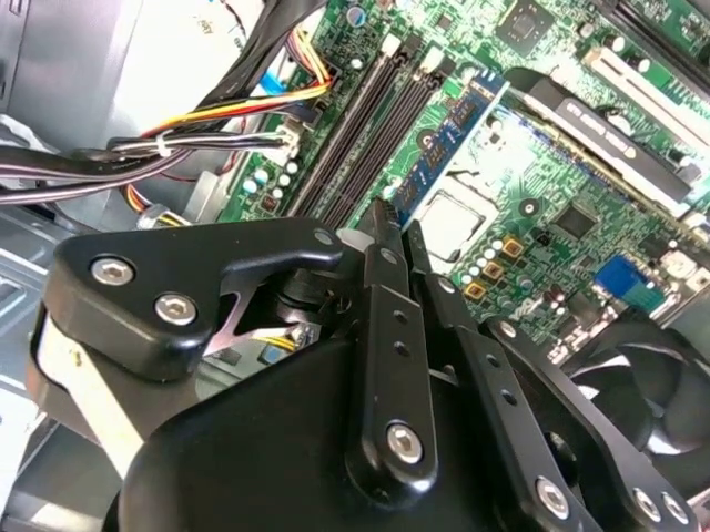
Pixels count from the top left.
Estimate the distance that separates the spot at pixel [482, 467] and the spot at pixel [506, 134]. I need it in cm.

about 20.6 cm

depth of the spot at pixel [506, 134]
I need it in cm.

about 24.2 cm

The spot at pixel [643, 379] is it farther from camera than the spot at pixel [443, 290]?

yes

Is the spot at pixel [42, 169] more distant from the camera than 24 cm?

no

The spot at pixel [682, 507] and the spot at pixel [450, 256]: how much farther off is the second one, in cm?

about 18.9 cm

